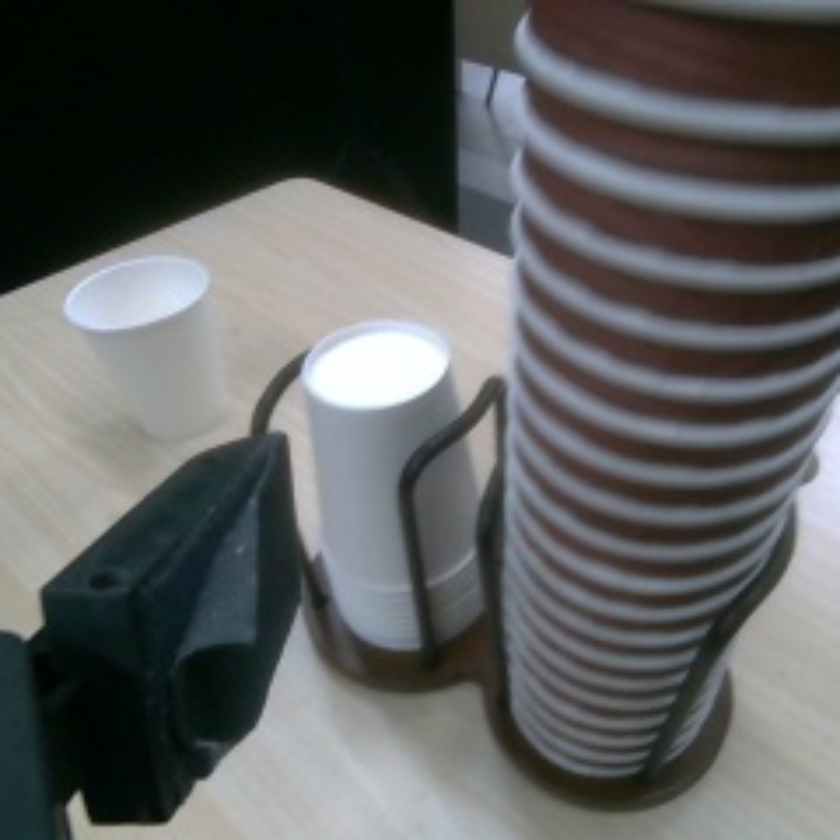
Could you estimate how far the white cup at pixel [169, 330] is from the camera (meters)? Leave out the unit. 0.41
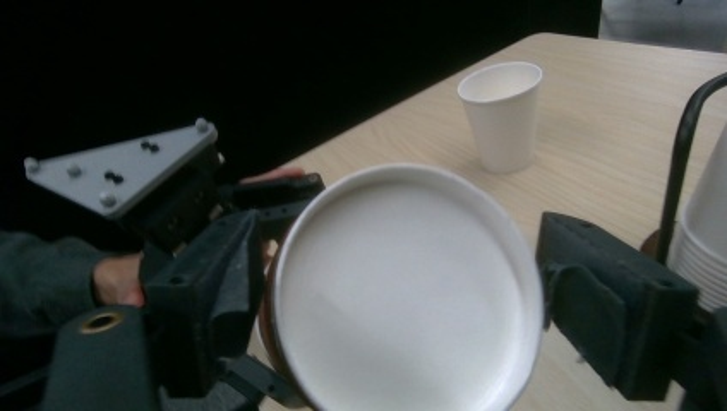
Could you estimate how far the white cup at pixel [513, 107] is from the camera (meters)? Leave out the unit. 0.33
